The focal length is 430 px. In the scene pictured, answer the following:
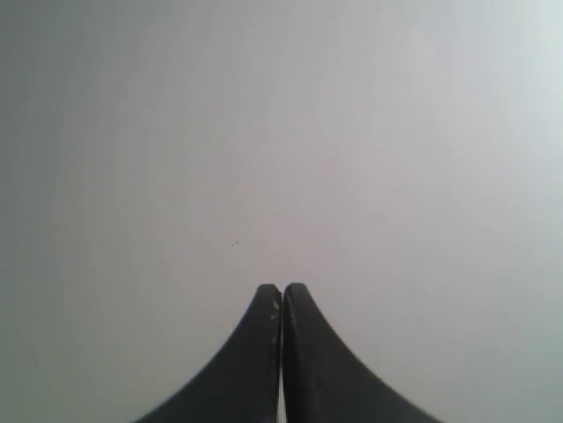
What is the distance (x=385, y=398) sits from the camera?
68 mm

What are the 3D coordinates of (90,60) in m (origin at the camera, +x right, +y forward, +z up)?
(-0.163, 0.376, 0.115)

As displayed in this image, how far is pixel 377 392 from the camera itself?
7.0 centimetres

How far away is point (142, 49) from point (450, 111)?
0.266 m

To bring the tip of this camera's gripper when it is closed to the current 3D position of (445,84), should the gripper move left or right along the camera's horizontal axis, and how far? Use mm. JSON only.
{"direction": "right", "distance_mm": 138}

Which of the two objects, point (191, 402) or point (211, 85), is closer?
point (191, 402)

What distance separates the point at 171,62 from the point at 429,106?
0.728 feet

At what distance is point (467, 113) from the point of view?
36.2cm

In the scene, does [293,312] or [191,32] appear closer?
[293,312]

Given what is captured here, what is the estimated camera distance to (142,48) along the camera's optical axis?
0.375 meters

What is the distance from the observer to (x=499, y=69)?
0.363 m

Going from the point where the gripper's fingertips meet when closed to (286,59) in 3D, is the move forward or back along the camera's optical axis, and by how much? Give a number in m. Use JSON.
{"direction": "forward", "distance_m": 0.250}

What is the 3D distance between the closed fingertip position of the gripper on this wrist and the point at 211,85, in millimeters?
286

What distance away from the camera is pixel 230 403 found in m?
0.065

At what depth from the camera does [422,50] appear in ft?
1.201

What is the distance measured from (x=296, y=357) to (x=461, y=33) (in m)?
0.360

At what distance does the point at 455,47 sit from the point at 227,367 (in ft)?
1.188

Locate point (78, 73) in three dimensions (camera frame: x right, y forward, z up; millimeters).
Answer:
(-173, 375, 103)

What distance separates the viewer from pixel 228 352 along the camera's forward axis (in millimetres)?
82

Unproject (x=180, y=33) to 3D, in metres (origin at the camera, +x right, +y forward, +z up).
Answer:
(-0.085, 0.375, 0.138)

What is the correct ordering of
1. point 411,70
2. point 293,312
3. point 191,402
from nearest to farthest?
point 191,402
point 293,312
point 411,70

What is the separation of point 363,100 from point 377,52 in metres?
0.042

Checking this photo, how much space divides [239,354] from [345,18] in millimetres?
345

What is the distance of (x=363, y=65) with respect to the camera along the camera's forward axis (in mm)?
368

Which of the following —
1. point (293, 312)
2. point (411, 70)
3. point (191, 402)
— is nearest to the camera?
point (191, 402)

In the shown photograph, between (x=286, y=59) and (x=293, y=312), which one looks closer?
(x=293, y=312)

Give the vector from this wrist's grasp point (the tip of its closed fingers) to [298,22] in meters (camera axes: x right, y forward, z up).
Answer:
(0.016, 0.252, 0.178)
